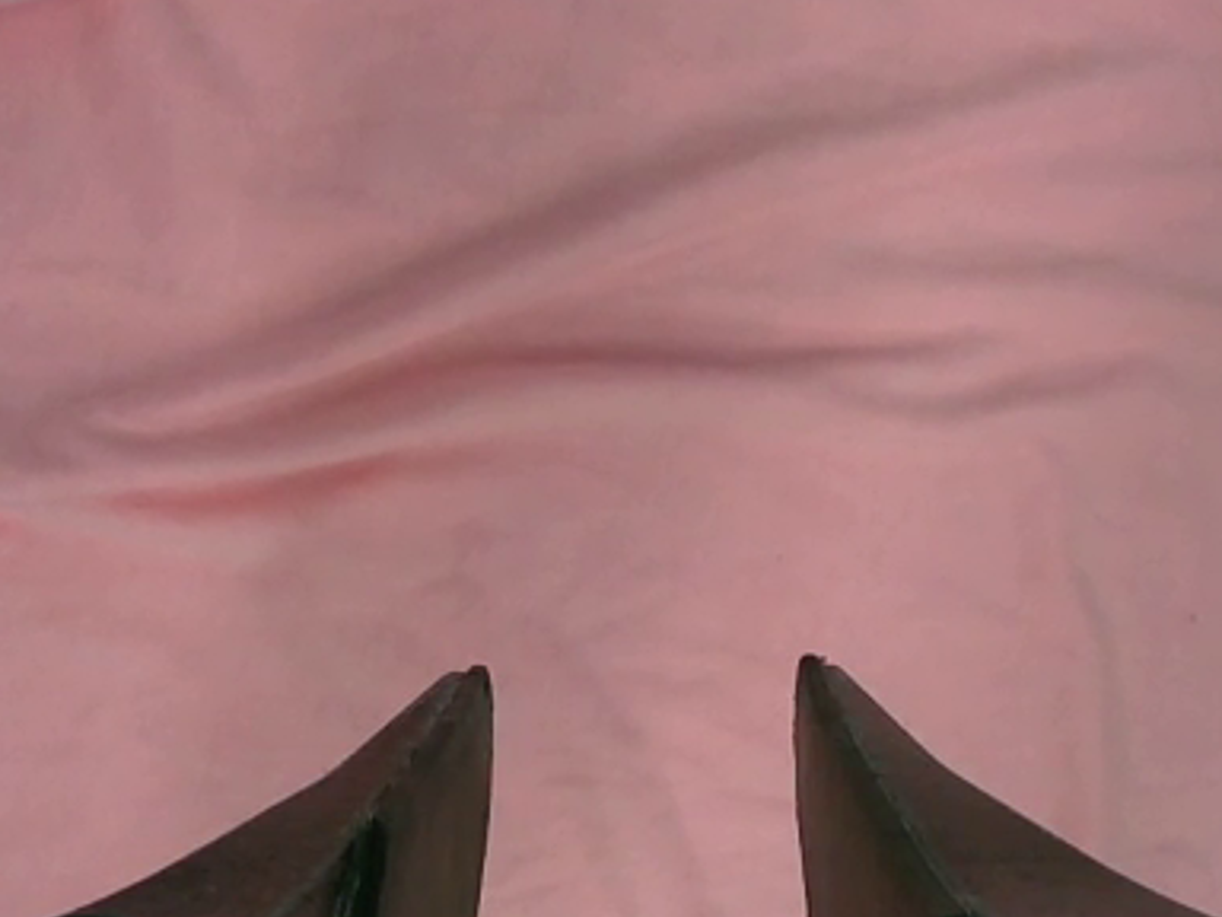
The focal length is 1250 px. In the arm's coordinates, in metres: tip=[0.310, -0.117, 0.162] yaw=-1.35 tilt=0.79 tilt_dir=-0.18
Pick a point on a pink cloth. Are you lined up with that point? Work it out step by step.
Pink cloth: pixel (310, 243)
Spot straight below the gripper: (407, 526)
Error right in the image ~ -0.019 m
Error up in the image ~ 0.064 m
Image right, in the arm's axes = (cos(yaw), sin(yaw)) = (cos(-1.35), sin(-1.35)) = (0.219, -0.976)
Image up, in the arm's axes = (-sin(yaw), cos(yaw)) = (0.976, 0.219)
Move = error right * image right + error up * image up = -0.019 * (0.219, -0.976) + 0.064 * (0.976, 0.219) = (0.058, 0.033) m
Target = tip + move = (0.310, -0.117) + (0.058, 0.033) = (0.368, -0.084) m
Length of the move = sqrt(0.058**2 + 0.033**2) = 0.067 m
Lined up (within 0.02 m)? 0.067 >= 0.02, so no
